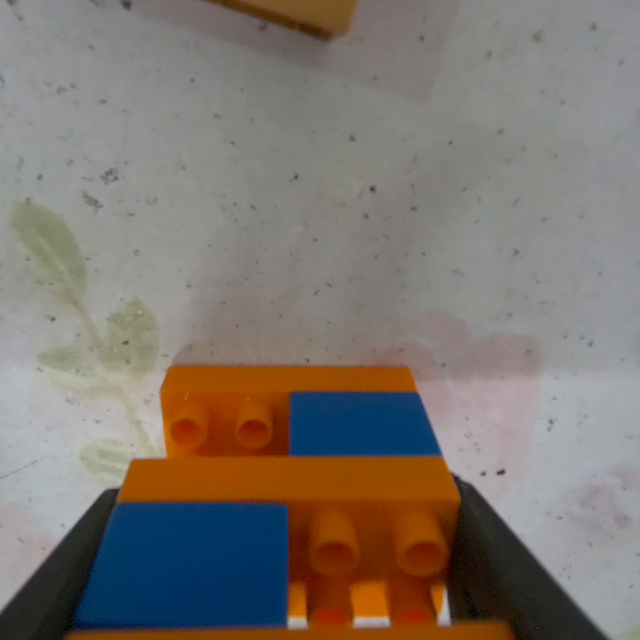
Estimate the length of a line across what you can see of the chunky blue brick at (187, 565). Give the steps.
Physical size ~ 3.1 cm
Edges: (93, 565), (287, 565)
Size in the image = 287 - 93 = 194 px
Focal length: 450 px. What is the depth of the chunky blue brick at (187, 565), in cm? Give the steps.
Depth = focal length * physical size / size in the image = 450 * 3.1 / 194 = 7.2 cm
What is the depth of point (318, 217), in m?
0.106
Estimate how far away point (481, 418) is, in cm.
12.4
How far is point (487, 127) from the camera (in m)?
0.098
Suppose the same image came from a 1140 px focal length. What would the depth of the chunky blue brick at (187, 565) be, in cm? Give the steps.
Depth = focal length * physical size / size in the image = 1140 * 3.1 / 194 = 18.2 cm
